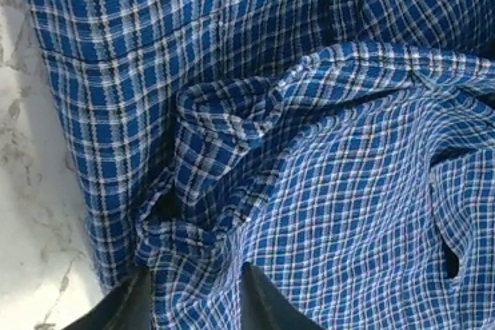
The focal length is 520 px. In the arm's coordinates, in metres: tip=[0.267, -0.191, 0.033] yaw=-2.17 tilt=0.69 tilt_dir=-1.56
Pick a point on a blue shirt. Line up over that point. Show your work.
Blue shirt: pixel (326, 132)
Going straight down, the gripper lands at: (193, 279)
Error right in the picture ≈ 0.041 m
Error up in the picture ≈ 0.037 m
Picture right, in the arm's axes = (cos(yaw), sin(yaw)) = (cos(-2.17), sin(-2.17)) = (-0.564, -0.826)
Picture up, in the arm's axes = (-sin(yaw), cos(yaw)) = (0.826, -0.564)
Move = error right * picture right + error up * picture up = 0.041 * (-0.564, -0.826) + 0.037 * (0.826, -0.564) = (0.007, -0.055) m
Goal = tip + move = (0.267, -0.191) + (0.007, -0.055) = (0.274, -0.246) m
Distance to move = sqrt(0.007^2 + (-0.055)^2) = 0.055 m
Already lined up (within 0.02 m)? 0.055 >= 0.02, so no
